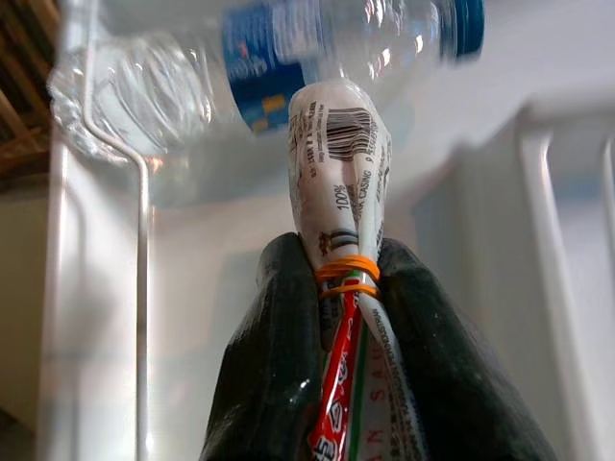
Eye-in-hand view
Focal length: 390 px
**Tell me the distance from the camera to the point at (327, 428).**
6.1 centimeters.

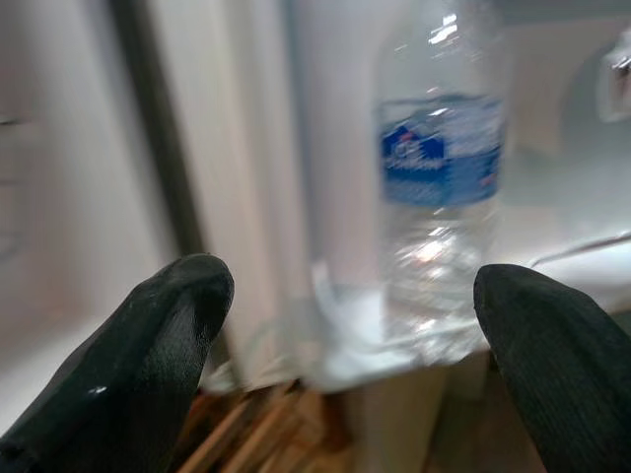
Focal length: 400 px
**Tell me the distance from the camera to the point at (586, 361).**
6.2 centimeters.

